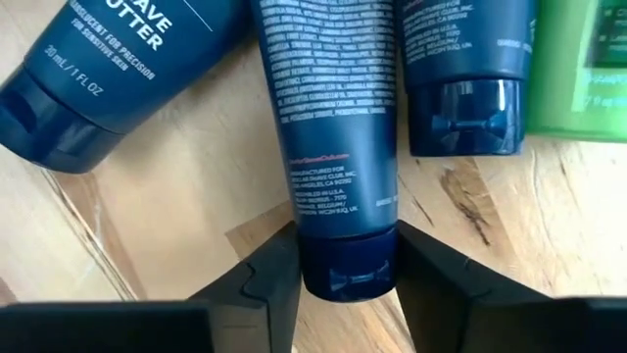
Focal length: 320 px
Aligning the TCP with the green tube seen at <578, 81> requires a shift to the right.
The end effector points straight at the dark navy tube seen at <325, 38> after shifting one centimetre left and six centimetres up.
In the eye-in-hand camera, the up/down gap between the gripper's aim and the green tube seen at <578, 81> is five centimetres up.
